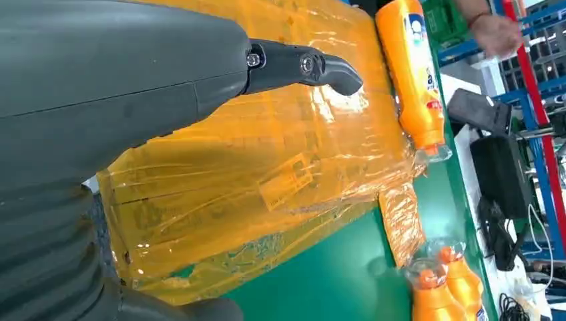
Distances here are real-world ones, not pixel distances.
Query: Length of the straight line joining point (135, 269) and point (133, 279)?
Result: 0.006 m
Query: quick q: point (135, 269) farther from cam than point (422, 61)?
A: Yes B: No
Result: B
Query: How far away from the viewer does point (147, 283) sit?
A: 0.195 m B: 0.303 m
Result: A
Query: Depth of point (141, 271) from the viewer?
A: 0.193 m B: 0.108 m
Result: A
